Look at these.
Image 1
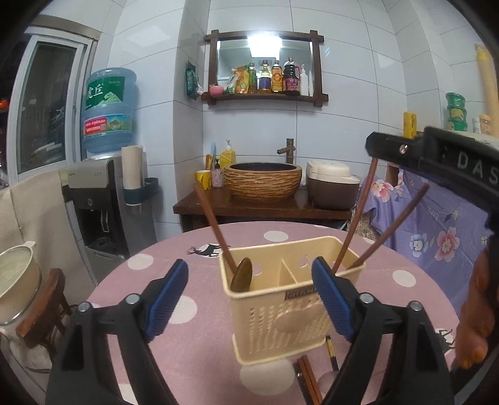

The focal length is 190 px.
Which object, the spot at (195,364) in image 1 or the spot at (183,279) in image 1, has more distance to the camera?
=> the spot at (195,364) in image 1
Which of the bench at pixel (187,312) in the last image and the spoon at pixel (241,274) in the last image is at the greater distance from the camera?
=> the bench
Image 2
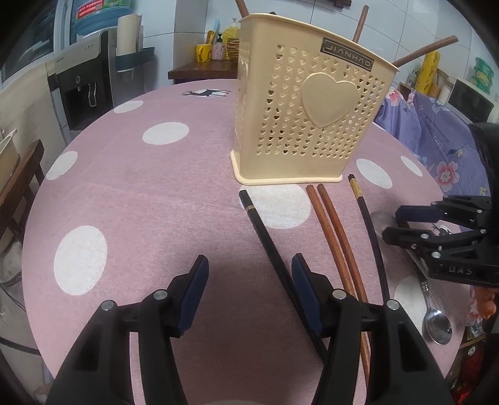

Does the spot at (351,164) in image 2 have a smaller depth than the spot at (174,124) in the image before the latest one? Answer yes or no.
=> yes
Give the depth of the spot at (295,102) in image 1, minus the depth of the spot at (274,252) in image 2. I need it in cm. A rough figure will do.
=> 88cm
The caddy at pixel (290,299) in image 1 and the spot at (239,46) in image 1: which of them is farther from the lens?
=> the spot at (239,46) in image 1
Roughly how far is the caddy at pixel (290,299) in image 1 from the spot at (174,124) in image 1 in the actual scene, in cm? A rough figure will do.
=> 85cm
